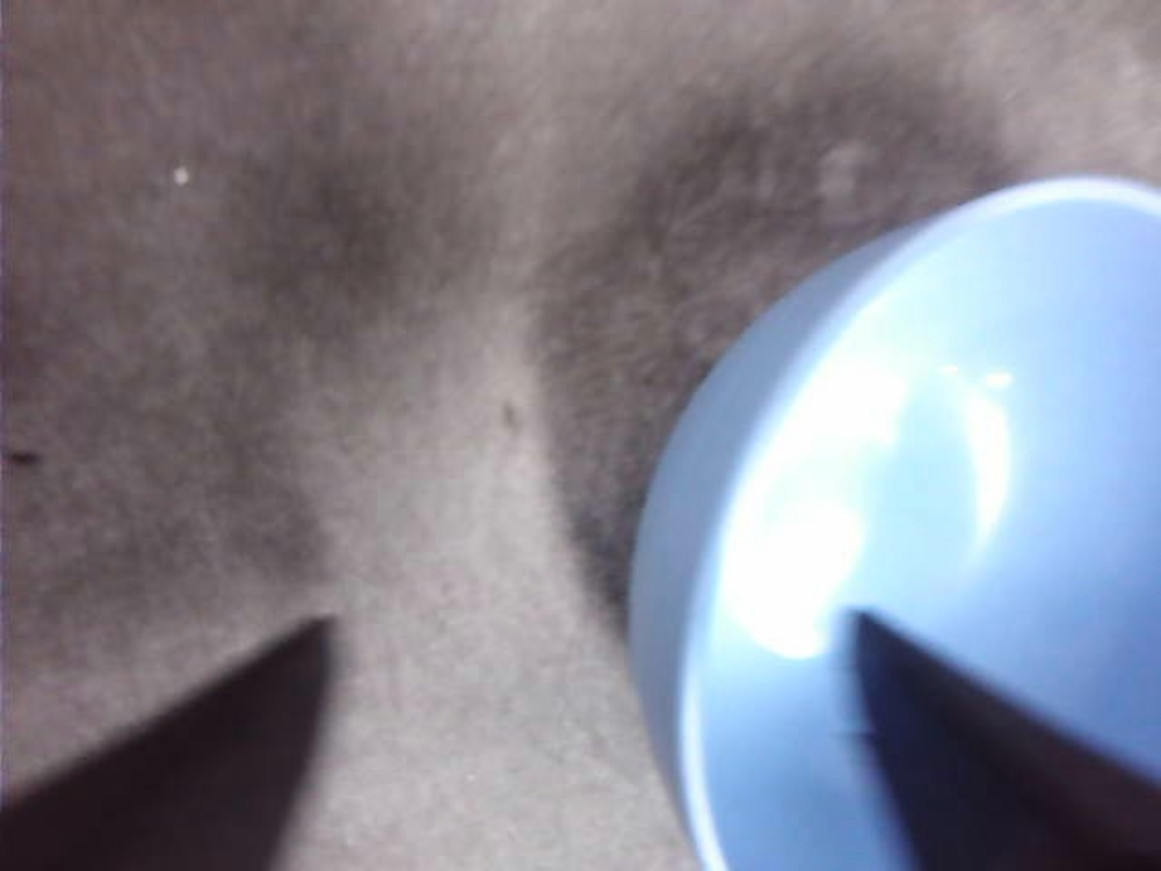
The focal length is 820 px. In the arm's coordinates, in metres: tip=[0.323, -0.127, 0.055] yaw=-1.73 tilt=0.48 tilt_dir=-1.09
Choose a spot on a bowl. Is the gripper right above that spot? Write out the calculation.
Bowl: pixel (907, 489)
Where the gripper would land: (600, 634)
Error right in the picture: about 0.081 m
Error up in the picture: about 0.014 m
Picture right, in the arm's axes = (cos(yaw), sin(yaw)) = (cos(-1.73), sin(-1.73)) = (-0.159, -0.987)
Picture up, in the arm's axes = (-sin(yaw), cos(yaw)) = (0.987, -0.159)
Move = error right * picture right + error up * picture up = 0.081 * (-0.159, -0.987) + 0.014 * (0.987, -0.159) = (0.001, -0.082) m
New position = tip + move = (0.323, -0.127) + (0.001, -0.082) = (0.324, -0.209) m
Length of the move = sqrt(0.001^2 + (-0.082)^2) = 0.082 m
Lined up (within 0.02 m)? 0.082 >= 0.02, so no
